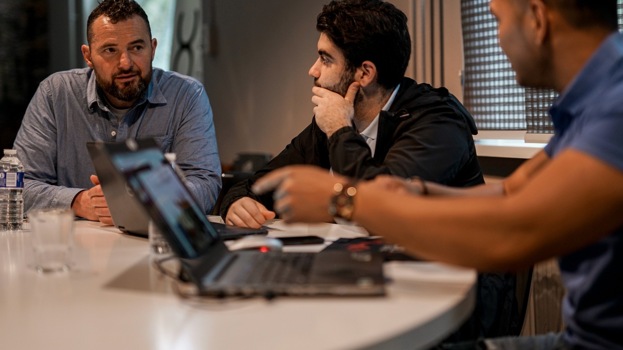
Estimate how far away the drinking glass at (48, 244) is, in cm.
113.2
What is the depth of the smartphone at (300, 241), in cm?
133.9
